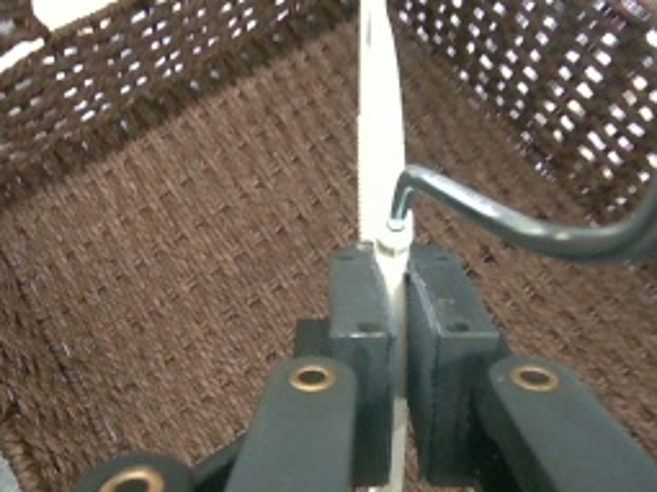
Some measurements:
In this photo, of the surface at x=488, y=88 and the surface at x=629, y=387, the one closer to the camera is the surface at x=629, y=387.
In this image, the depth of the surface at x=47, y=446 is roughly 20 centimetres.
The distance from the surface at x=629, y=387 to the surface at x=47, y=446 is 24 centimetres.
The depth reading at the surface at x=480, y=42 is 28 centimetres.
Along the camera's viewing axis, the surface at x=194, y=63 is 31 centimetres out.
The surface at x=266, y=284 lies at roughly 27 centimetres from the camera.
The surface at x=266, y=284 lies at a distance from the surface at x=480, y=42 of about 16 centimetres.
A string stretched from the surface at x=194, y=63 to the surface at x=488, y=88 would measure 16 centimetres.
